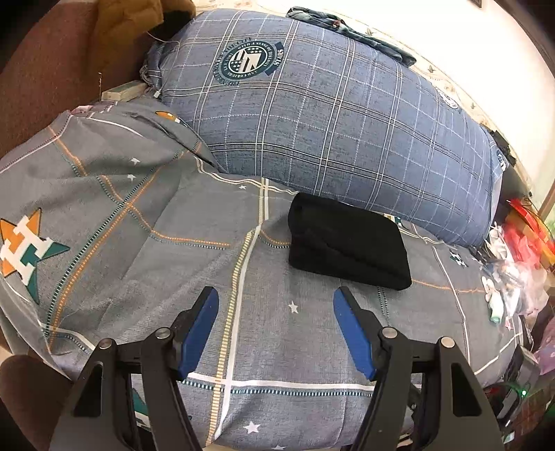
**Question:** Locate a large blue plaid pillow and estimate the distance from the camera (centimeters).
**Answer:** [330, 115], 43.7 cm

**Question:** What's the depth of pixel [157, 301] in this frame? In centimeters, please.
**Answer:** It's roughly 21.4 cm from the lens.

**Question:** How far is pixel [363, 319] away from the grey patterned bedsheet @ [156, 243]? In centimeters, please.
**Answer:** My estimate is 29.1 cm.

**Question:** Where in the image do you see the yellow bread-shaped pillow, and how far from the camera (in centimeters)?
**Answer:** I can't answer that: there isn't a yellow bread-shaped pillow in the photo.

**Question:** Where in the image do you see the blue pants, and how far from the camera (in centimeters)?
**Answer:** I don't see any blue pants in this image.

